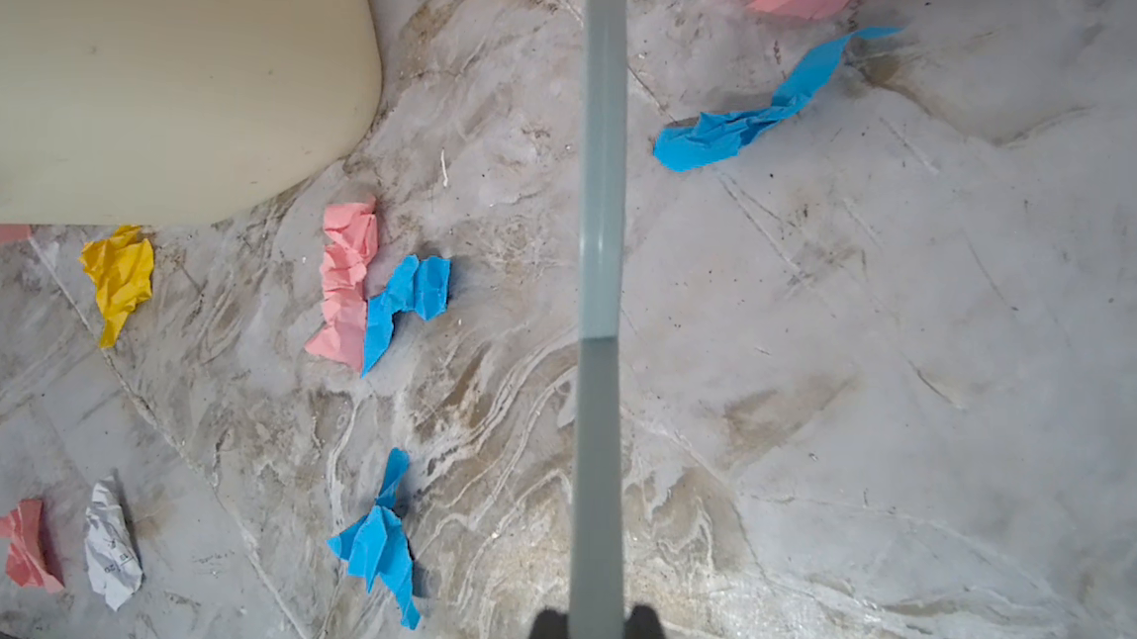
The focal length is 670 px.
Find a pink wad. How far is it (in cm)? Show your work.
Pixel: (348, 217)
Edges: (334, 359), (354, 203)
Apparent size = sqrt((354 - 334)**2 + (359 - 203)**2) = 157 px
Physical size ~ 8.2 cm
Depth = focal length * physical size / apparent size = 670 * 8.2 / 157 = 35.0 cm
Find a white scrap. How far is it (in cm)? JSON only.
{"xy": [105, 547], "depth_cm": 45.3}
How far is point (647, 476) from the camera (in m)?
0.307
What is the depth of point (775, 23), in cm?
28.7
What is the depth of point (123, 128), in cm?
26.3
